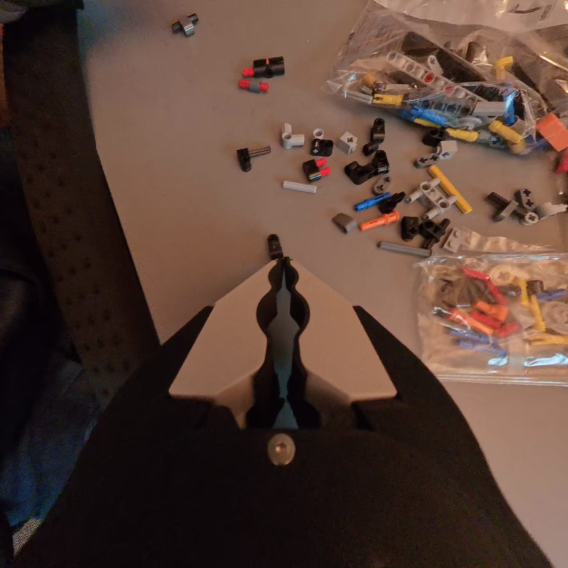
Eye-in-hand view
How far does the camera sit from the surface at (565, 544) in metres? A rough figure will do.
0.11 m, roughly.

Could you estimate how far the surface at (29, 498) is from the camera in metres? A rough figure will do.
Depth: 0.24 m.

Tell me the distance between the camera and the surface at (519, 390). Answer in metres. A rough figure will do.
0.13 m from the camera.

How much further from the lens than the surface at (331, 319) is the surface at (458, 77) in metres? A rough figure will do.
Around 0.07 m deeper.

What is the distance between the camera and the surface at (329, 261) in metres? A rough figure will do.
I'd estimate 0.15 m.

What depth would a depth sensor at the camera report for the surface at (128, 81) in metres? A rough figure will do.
It's 0.20 m away.

